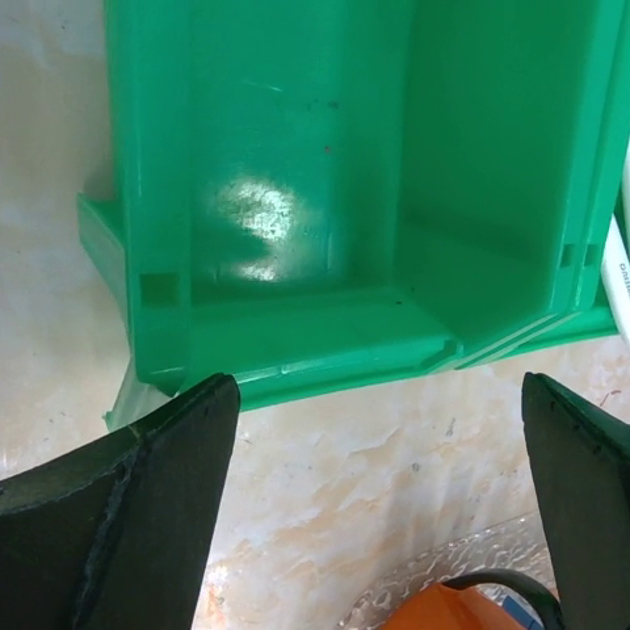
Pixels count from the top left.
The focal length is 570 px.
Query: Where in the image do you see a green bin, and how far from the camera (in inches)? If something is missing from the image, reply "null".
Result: <272, 328>, 7.1 in
